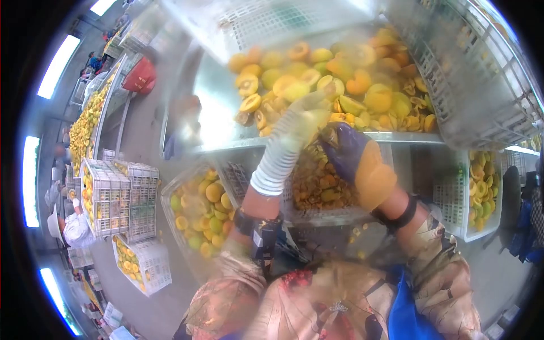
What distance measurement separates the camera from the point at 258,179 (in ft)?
0.798

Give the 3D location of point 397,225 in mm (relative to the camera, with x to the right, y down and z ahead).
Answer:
(184, 83, 243)

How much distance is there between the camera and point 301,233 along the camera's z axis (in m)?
0.753

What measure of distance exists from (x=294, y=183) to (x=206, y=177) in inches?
13.89

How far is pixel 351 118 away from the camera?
0.308m

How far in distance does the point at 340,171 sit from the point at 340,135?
2.16 inches

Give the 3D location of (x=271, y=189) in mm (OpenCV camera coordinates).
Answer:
(-24, 19, 249)

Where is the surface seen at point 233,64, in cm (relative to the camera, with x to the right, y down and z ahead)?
(-15.3, -30.8, 39.1)

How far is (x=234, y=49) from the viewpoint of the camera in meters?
0.428

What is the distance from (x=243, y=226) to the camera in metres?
0.262

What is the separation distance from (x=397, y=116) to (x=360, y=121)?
0.326 feet

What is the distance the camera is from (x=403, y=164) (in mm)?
730

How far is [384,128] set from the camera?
308mm

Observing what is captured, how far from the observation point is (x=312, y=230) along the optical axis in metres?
0.758

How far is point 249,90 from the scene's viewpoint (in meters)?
0.384
